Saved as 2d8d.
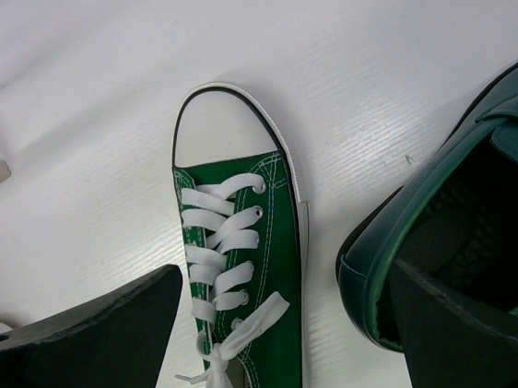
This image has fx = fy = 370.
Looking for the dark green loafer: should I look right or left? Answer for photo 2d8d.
Right.
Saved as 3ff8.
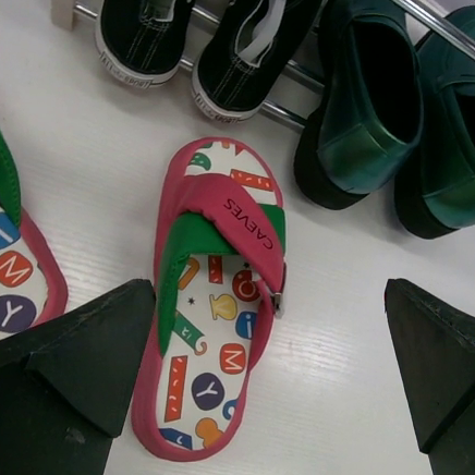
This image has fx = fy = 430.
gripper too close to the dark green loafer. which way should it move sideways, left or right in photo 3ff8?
Left.
